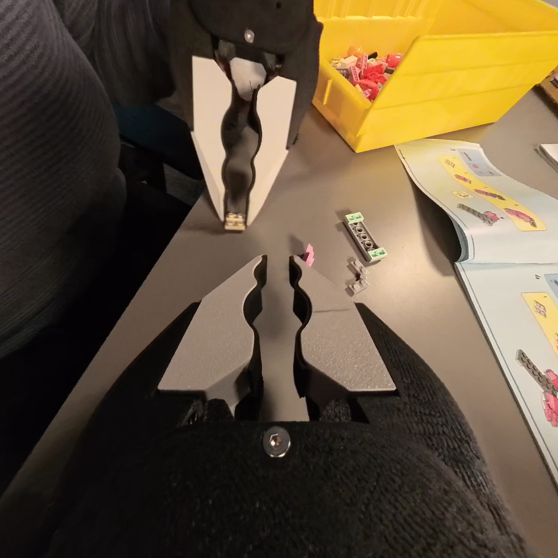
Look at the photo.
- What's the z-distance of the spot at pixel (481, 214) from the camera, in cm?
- Around 21.3 cm.
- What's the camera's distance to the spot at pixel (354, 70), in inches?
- 12.8 in or so.
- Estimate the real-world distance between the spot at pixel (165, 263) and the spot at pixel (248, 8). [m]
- About 0.165 m, straight-line.
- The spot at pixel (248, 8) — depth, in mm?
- Depth: 137 mm.
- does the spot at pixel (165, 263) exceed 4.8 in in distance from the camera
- Yes
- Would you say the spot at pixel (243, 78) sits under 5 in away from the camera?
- No
